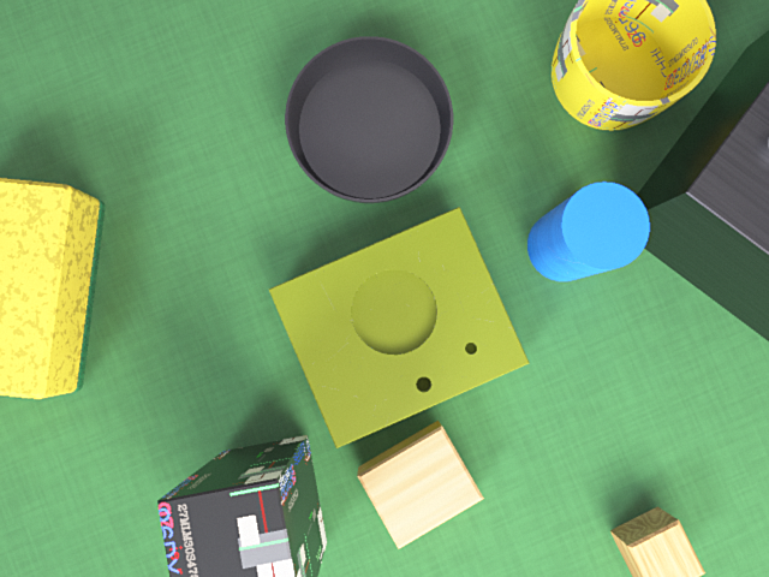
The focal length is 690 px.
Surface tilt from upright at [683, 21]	2 deg
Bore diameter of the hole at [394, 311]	1.5 inches
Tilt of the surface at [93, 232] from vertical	1 deg
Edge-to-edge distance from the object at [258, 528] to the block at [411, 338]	0.5 inches
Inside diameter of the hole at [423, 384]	0.3 inches
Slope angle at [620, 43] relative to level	0 deg
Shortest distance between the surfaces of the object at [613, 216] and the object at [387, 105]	2.1 inches
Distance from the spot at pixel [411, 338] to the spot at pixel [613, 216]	3.9 inches
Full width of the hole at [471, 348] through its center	0.2 inches
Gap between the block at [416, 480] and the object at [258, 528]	0.8 inches
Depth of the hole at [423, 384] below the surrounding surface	0.3 inches
